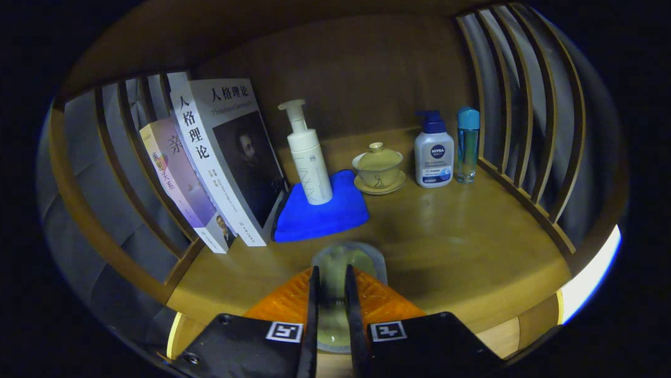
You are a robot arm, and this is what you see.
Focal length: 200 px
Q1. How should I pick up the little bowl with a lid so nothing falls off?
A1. Lift it by the saucer, steadying the lid.

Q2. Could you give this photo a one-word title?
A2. Shelf

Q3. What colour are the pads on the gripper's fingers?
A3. The pads on the gripper's fingers are orange.

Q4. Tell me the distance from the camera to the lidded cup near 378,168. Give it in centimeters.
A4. 28.4 cm

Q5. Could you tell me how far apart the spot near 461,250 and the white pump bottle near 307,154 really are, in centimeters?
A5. 23.9 cm

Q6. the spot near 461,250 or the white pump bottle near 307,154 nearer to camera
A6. The spot near 461,250

